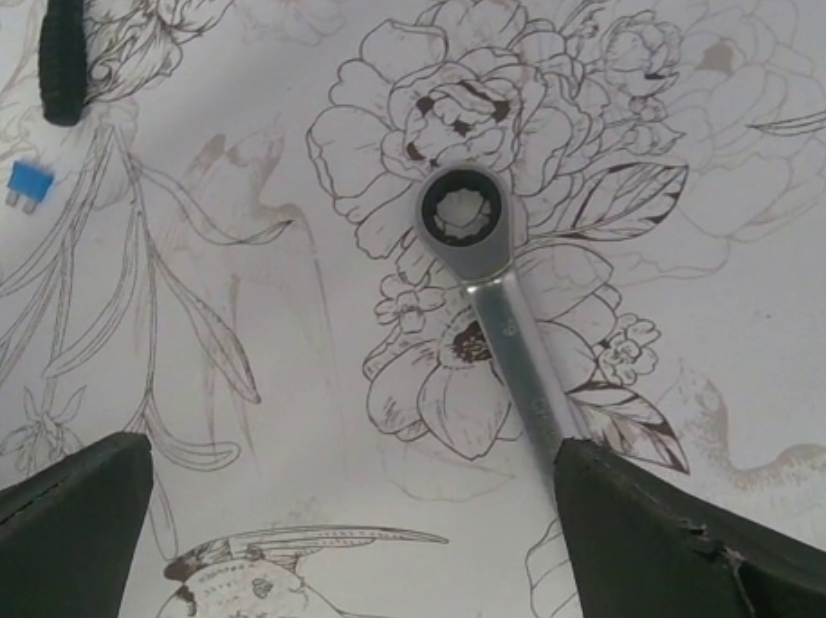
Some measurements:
[INFO] tool tip to the small black screwdriver at (62, 58) along axis (inches): 8.0
